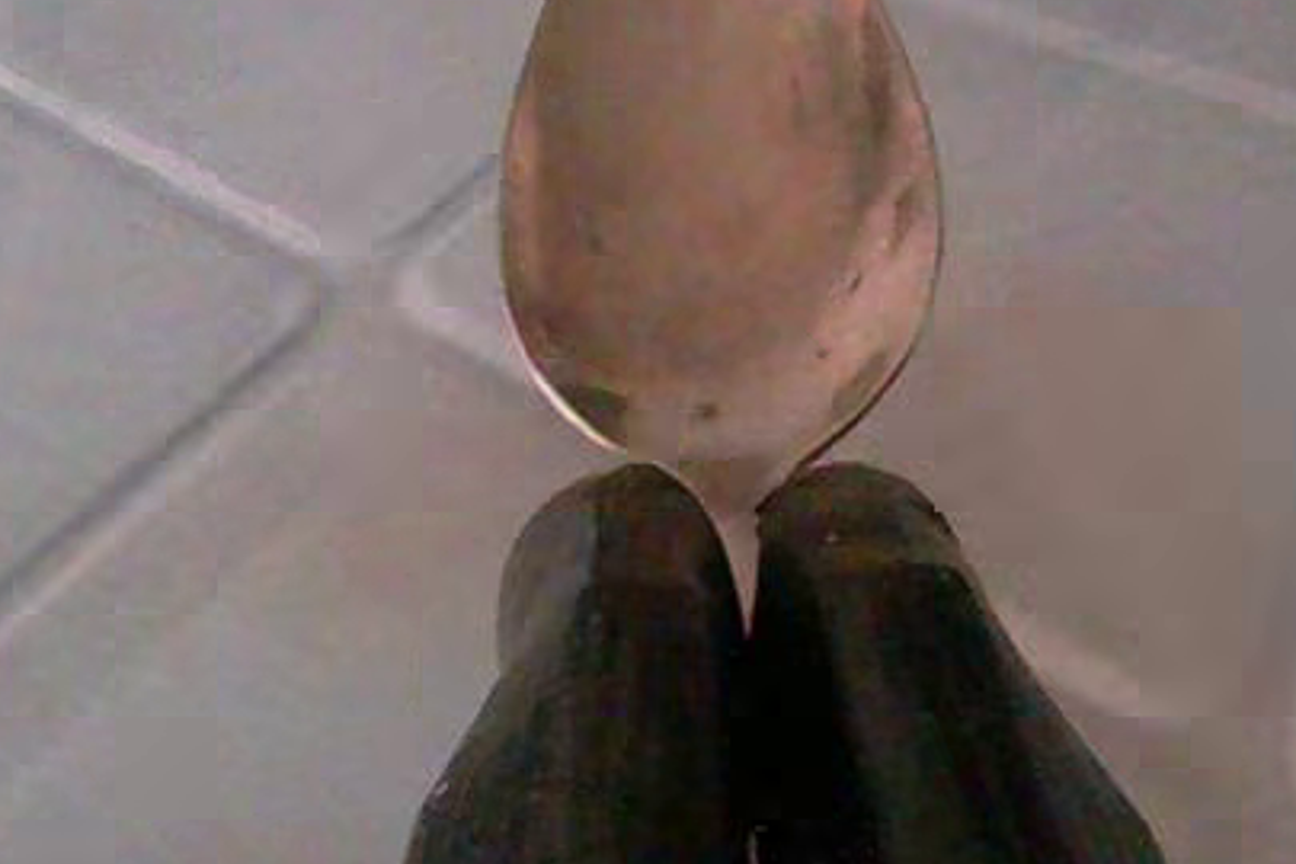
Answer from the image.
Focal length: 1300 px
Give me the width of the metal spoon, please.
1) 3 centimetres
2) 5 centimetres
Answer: 2
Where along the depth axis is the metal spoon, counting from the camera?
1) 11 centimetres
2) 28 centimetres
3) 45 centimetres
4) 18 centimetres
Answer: 1
